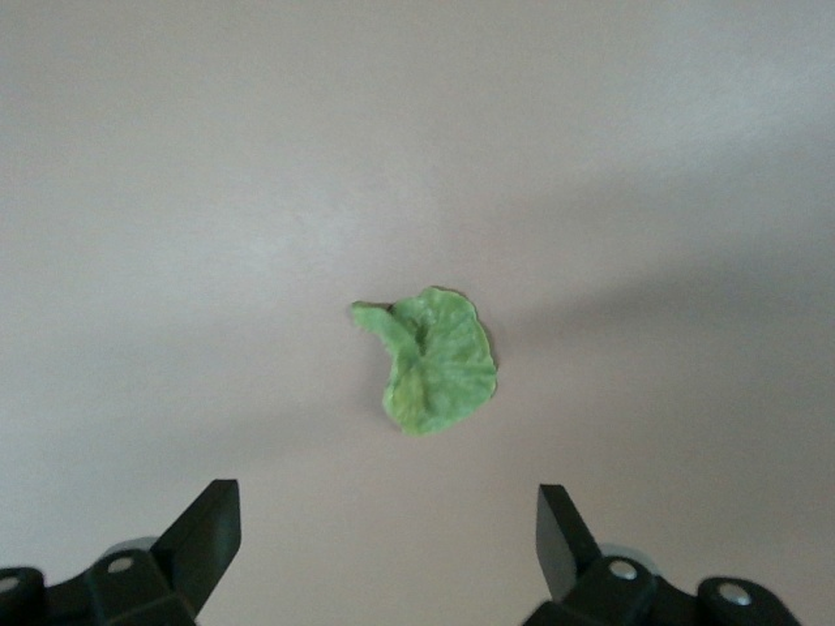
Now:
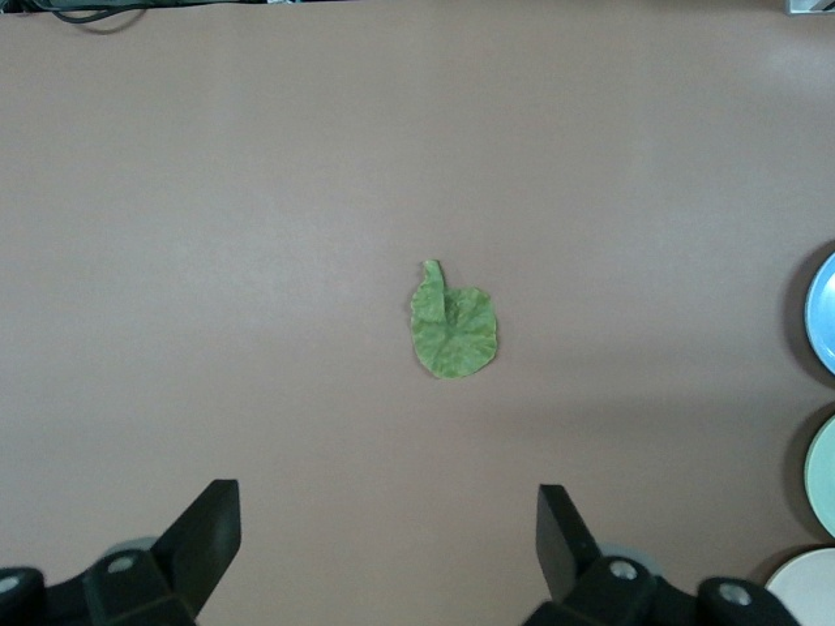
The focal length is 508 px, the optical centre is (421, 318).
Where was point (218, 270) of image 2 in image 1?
[66, 348]
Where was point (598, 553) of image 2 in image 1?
on the gripper
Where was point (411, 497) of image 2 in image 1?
[423, 601]
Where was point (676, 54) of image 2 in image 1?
out of view
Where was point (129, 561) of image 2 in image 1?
on the gripper
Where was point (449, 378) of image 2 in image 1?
[436, 432]
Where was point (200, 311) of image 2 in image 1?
[62, 409]
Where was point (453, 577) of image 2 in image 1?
out of view
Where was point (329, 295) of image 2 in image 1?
[227, 348]
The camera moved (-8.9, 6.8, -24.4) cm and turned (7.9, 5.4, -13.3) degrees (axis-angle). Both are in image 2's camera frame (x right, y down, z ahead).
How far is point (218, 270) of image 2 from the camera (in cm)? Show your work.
Same point in image 1: (66, 348)
Lens distortion: small
Corrected for the turn = (66, 348) rotated by (-7.9, -5.4, 13.3) degrees = (-18, 328)
Disparity in x = -18 - 218 = -236 px
Pixels from centre = -18 - 421 = -439 px
Depth = (focal length * move right - pixels from centre * move ahead) / disparity = (508 * (-8.9) - (-439) * (-24.4)) / (-236) = (-4521.2 - 10711.6) / (-236) = -15232.8 / (-236) = 64.5 cm
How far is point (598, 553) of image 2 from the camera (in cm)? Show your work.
Same point in image 1: it moves with the camera, so can't triangulate
Estimated depth ~ 11.6 cm
